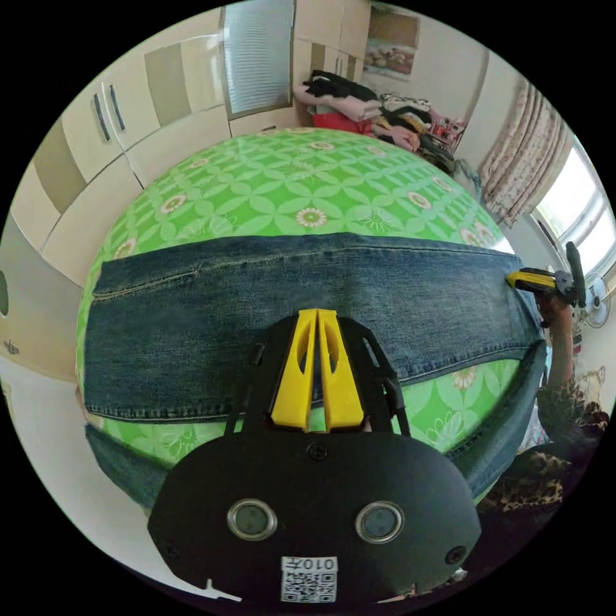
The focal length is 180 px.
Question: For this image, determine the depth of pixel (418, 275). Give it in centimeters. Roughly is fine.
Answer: approximately 24 cm

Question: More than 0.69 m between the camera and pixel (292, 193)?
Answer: no

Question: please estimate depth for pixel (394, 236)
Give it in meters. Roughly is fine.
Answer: approximately 0.27 m

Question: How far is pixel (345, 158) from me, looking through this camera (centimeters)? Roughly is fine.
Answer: approximately 38 cm

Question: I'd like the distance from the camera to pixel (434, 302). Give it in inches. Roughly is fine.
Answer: approximately 9 in

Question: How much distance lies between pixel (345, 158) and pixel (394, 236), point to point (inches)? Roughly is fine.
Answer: approximately 13 in

